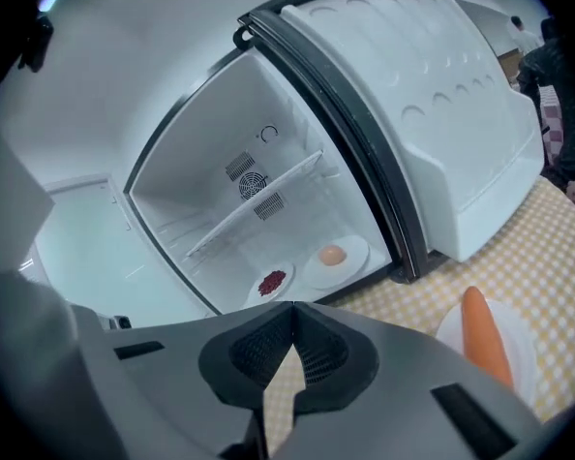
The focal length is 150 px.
Checking: how far is pixel 257,270 from my camera right now? Reply in plain English.

The camera is 50 centimetres from pixel 257,270.

Can the camera see the egg right now? True or false?

true

Depth reading at pixel 425,186? Reply in plain English.

Somewhere near 11 centimetres.

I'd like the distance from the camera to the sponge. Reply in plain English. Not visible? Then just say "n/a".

n/a

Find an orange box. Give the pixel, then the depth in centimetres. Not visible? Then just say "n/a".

n/a

